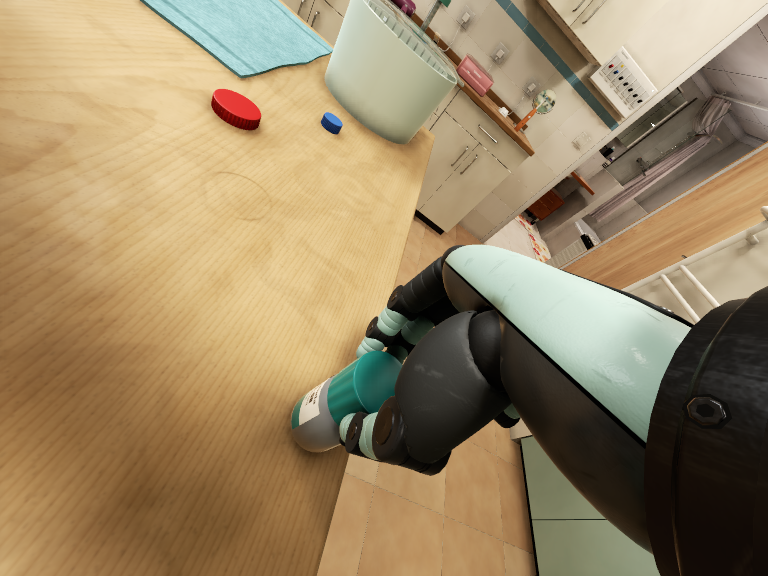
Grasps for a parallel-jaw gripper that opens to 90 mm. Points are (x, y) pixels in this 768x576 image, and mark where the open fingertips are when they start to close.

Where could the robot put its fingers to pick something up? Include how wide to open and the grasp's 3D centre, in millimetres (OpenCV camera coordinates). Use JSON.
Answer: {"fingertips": [[201, 96], [267, 128]], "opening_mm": 76, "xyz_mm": [-186, -220, 360]}

